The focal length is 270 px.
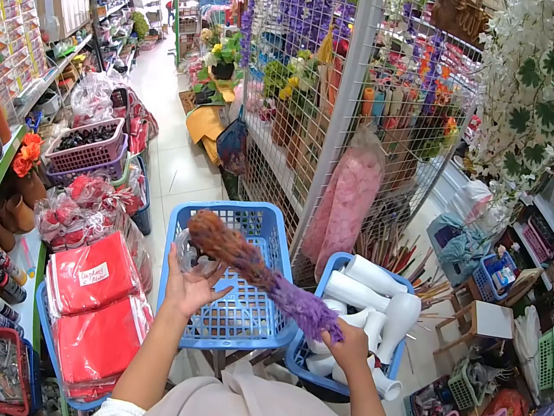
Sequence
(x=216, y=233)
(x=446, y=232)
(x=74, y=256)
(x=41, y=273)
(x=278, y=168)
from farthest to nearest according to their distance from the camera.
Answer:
(x=446, y=232) → (x=278, y=168) → (x=41, y=273) → (x=74, y=256) → (x=216, y=233)

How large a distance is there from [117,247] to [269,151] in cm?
84.1

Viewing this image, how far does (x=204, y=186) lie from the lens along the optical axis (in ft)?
6.704

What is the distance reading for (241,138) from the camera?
5.017 feet

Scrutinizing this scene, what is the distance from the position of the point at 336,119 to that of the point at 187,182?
1671 millimetres

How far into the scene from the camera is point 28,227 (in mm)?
784

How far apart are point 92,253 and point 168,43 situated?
20.055 ft

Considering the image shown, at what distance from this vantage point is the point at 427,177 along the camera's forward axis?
1.173 m

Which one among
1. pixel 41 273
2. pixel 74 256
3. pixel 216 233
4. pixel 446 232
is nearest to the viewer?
pixel 216 233

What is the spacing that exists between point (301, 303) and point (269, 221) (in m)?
0.361

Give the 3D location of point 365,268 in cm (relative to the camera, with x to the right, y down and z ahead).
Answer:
(26.3, 17.8, 74.6)

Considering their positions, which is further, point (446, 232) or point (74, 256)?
point (446, 232)

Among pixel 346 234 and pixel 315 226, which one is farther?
pixel 315 226

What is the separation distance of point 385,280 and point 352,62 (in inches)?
23.67

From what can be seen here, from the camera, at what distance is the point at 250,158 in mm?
1513

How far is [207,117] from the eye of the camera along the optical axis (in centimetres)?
208.9

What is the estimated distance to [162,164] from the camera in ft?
7.132

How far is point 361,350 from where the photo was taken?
454mm

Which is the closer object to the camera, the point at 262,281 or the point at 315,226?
the point at 262,281

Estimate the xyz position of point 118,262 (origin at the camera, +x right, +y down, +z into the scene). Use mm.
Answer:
(-410, 150, 605)

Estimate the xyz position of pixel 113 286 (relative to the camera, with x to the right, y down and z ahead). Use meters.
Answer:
(-0.406, 0.207, 0.571)

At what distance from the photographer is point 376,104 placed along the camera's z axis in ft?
2.221

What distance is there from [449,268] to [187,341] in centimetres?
198.8
